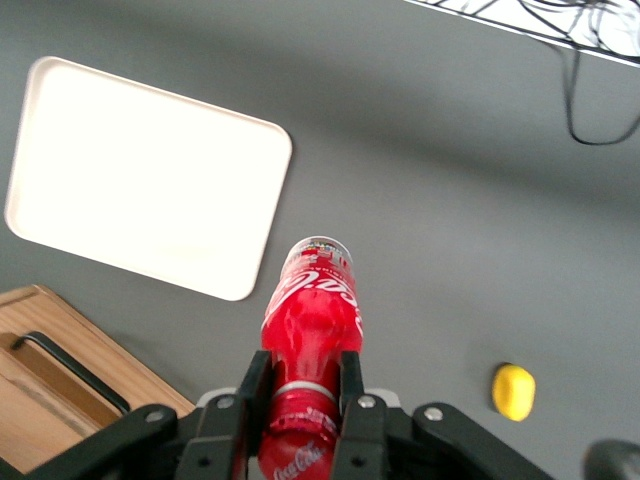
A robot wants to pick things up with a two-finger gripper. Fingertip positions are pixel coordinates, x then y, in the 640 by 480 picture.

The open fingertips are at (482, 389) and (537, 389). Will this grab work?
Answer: Yes

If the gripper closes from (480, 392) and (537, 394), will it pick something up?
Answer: Yes

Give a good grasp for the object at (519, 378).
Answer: [[495, 411], [524, 363]]

